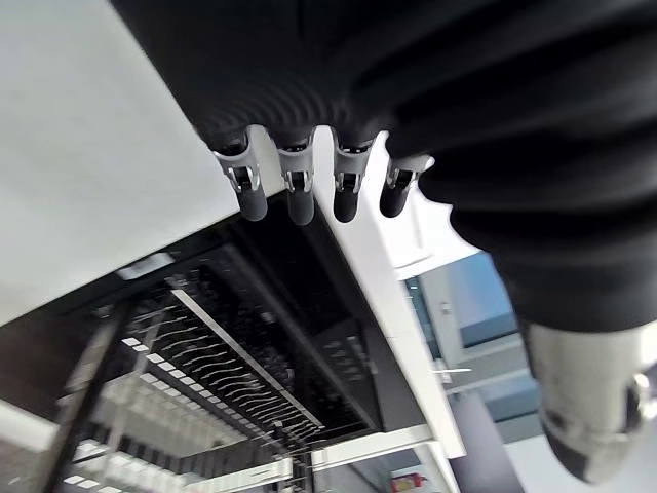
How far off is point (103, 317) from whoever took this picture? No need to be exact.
0.36 m
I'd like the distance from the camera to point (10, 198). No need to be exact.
0.26 m
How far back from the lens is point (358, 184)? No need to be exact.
0.15 m
